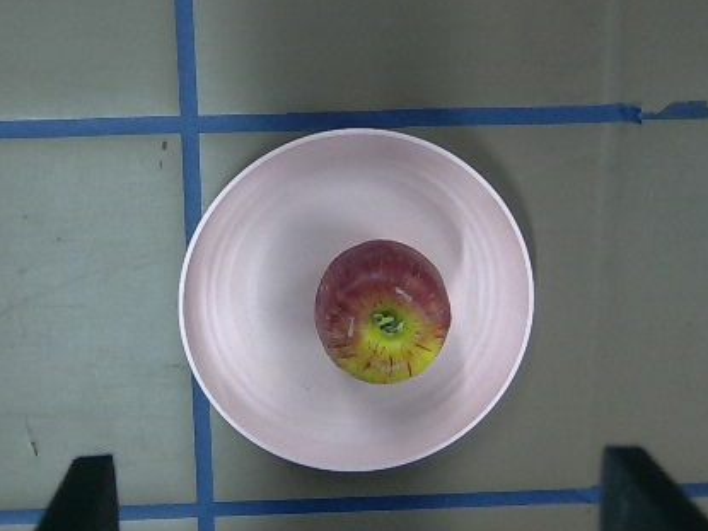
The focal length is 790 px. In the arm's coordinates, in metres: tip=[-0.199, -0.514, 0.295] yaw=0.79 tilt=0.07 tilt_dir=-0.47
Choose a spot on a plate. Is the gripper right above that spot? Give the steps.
Plate: pixel (326, 192)
Spot straight below the gripper: (302, 197)
Gap right in the picture ≈ 0.014 m
Gap up in the picture ≈ 0.003 m
Picture right, in the arm's axes = (cos(yaw), sin(yaw)) = (cos(0.79), sin(0.79)) = (0.704, 0.710)
Picture up, in the arm's axes = (-sin(yaw), cos(yaw)) = (-0.710, 0.704)
Move = gap right · picture right + gap up · picture up = 0.014 · (0.704, 0.710) + 0.003 · (-0.710, 0.704) = (0.008, 0.012) m
New position = tip + move = (-0.199, -0.514) + (0.008, 0.012) = (-0.191, -0.502) m
Length of the move = √(0.008² + 0.012²) = 0.014 m
Lined up (within 0.02 m)? 0.014 < 0.02, so yes
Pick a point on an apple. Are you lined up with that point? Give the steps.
Apple: pixel (383, 303)
Spot straight below the gripper: (302, 197)
Gap right in the picture ≈ 0.039 m
Gap up in the picture ≈ -0.043 m
Picture right, in the arm's axes = (cos(yaw), sin(yaw)) = (cos(0.79), sin(0.79)) = (0.704, 0.710)
Picture up, in the arm's axes = (-sin(yaw), cos(yaw)) = (-0.710, 0.704)
Move = gap right · picture right + gap up · picture up = 0.039 · (0.704, 0.710) + (-0.043) · (-0.710, 0.704) = (0.058, -0.003) m
New position = tip + move = (-0.199, -0.514) + (0.058, -0.003) = (-0.141, -0.517) m
Length of the move = √(0.058² + (-0.003)²) = 0.058 m
Lined up (within 0.02 m)? 0.058 ≥ 0.02, so no
